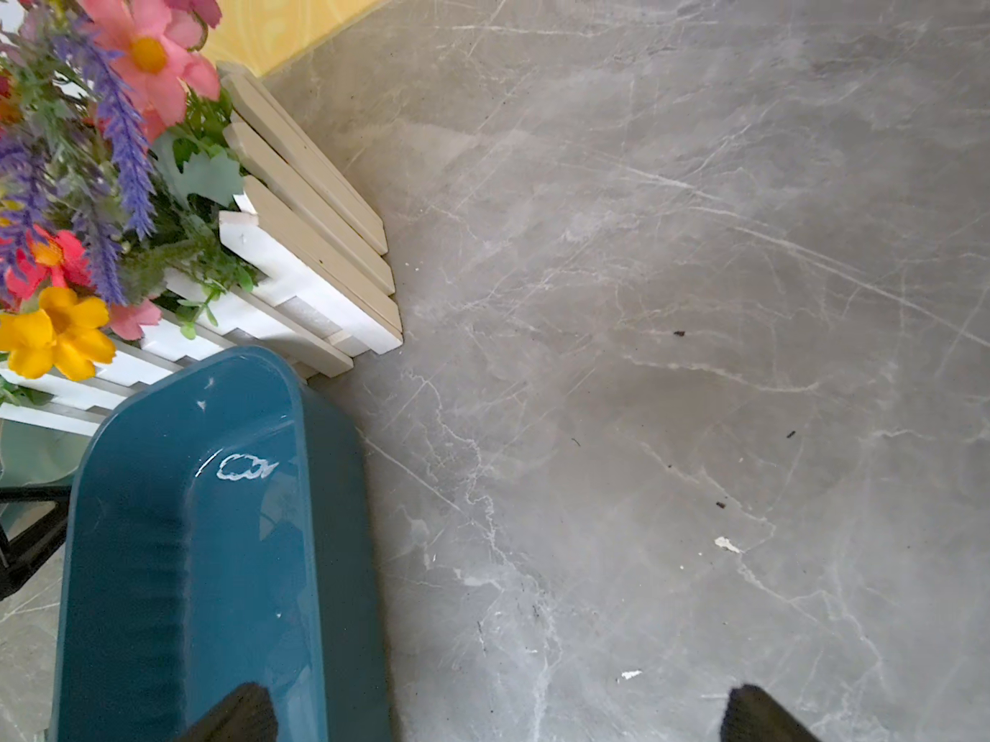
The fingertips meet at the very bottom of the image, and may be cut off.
Q1. What is the depth gap between the gripper fingertips and the dark teal storage box near (218, 576), along the approach direction only?
(A) 27 mm (B) 93 mm (C) 173 mm (D) 50 mm
A1. C

Q2. I need to line up with the dark teal storage box near (218, 576). How far sideways?
(A) left 174 mm (B) right 174 mm
A2. A

